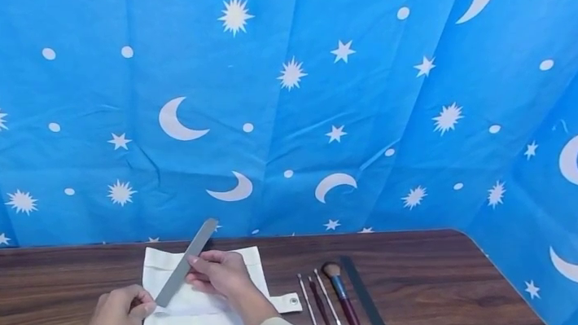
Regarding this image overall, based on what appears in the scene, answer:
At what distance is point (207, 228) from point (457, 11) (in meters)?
0.453

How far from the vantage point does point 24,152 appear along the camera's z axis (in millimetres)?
481

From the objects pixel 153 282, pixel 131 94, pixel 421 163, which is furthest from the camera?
pixel 421 163

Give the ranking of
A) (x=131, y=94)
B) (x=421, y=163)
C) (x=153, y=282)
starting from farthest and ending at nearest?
(x=421, y=163), (x=153, y=282), (x=131, y=94)

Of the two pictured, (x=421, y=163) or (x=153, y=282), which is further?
(x=421, y=163)

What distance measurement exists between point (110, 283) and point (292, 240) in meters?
0.317

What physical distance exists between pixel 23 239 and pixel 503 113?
765 millimetres

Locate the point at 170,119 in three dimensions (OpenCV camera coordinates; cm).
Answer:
(-15.5, -6.3, 50.0)

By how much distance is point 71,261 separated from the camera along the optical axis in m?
0.569

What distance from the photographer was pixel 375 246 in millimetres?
717

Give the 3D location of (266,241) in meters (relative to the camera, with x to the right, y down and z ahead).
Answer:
(-0.039, 0.154, 0.679)

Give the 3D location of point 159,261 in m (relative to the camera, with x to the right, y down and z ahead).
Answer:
(-0.203, 0.174, 0.585)

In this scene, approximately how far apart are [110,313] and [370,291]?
0.389 meters

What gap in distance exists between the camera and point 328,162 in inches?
24.07

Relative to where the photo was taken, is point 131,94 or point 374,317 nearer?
point 131,94

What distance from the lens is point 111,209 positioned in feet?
1.892

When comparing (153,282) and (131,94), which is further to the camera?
(153,282)

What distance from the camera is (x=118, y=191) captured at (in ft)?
1.825

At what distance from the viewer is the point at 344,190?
0.661 metres

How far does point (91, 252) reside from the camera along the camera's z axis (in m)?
0.589

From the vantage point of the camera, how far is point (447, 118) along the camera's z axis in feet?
2.077

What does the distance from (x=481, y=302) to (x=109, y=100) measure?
2.082 ft

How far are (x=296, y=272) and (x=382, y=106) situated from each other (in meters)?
0.306
